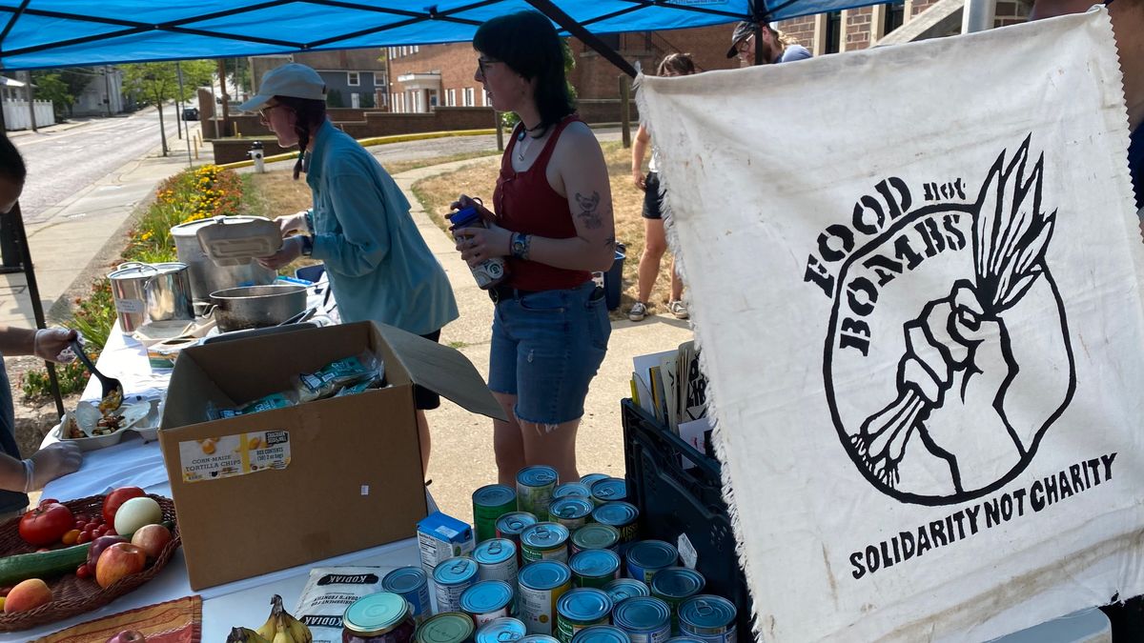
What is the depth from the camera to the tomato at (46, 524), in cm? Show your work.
Edge pixels: (22, 539), (71, 510)
Real size across the view ≈ 13.2 cm
Size in the image = √((71 − 22)² + (539 − 510)²) = 57 px
Focal length ≈ 740 px
Distance = focal length × real size / size in the image = 740 × 13.2 / 57 = 171.4 cm
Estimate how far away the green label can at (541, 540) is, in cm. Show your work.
Edge pixels: (519, 543), (569, 543)
Real size across the view ≈ 9.3 cm
Size in the image = 569 − 519 = 50 px
Distance = focal length × real size / size in the image = 740 × 9.3 / 50 = 137.6 cm
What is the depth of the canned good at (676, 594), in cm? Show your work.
Edge pixels: (705, 581), (672, 632)
Real size across the view ≈ 10.7 cm
Size in the image = √((705 − 672)² + (632 − 581)²) = 61 px
Distance = focal length × real size / size in the image = 740 × 10.7 / 61 = 129.8 cm
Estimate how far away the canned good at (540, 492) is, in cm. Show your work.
Edge pixels: (539, 465), (539, 520)
Real size across the view ≈ 11.8 cm
Size in the image = 520 − 465 = 55 px
Distance = focal length × real size / size in the image = 740 × 11.8 / 55 = 158.8 cm
